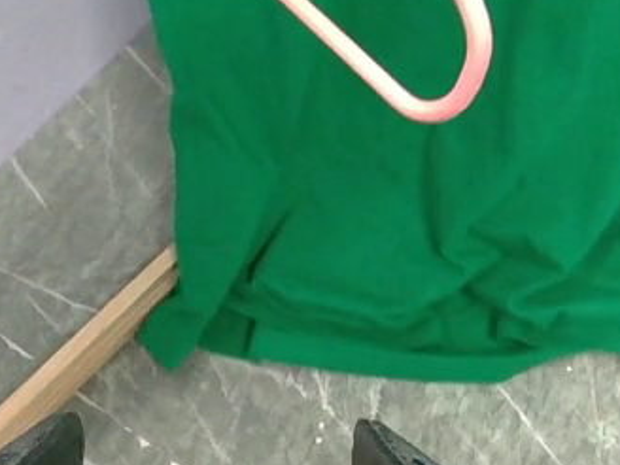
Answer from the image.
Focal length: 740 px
* **the thin wood strip at (76, 363) forward distance from tips along the gripper's axis:** 22.7 cm
* **side shift to align with the thin wood strip at (76, 363):** Left: 10.3 cm
